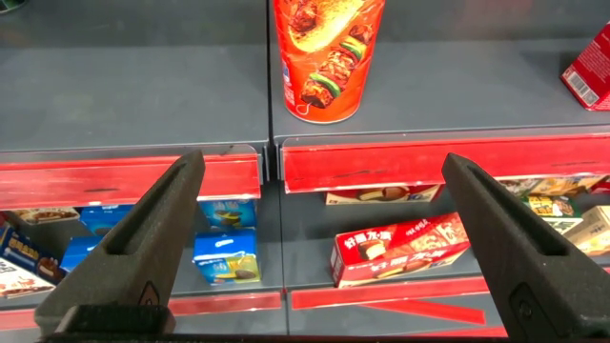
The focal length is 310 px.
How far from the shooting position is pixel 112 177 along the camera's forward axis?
23.7cm

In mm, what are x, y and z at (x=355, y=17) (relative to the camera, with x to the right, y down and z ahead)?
(30, -89, 181)

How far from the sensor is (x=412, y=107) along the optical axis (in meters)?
0.255

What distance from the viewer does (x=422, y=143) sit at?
23.9 centimetres

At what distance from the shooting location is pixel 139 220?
86mm

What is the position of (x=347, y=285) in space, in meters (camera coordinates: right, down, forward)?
(0.070, 0.180, 0.490)

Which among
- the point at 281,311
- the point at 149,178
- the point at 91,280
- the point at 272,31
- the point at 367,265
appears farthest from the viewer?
the point at 281,311

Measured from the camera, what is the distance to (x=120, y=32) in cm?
32.3

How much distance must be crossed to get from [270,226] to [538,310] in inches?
19.79

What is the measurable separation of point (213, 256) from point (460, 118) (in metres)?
0.347

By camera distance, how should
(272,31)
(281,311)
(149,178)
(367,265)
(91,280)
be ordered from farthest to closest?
(281,311)
(367,265)
(272,31)
(149,178)
(91,280)

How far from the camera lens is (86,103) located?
26.3 centimetres

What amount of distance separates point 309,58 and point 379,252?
1.077 feet

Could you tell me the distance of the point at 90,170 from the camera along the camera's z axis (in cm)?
23.4

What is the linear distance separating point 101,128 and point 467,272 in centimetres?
55.1

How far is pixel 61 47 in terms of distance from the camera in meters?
0.310

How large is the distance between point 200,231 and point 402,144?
41.6cm

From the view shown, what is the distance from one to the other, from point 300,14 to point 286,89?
6.4cm

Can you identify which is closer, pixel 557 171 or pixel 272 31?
pixel 557 171

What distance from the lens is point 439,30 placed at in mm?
321

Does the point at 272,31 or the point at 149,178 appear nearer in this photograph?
the point at 149,178

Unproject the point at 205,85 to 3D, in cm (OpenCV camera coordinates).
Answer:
(-8.6, -7.6, 27.4)

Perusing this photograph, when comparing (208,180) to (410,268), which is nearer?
(208,180)
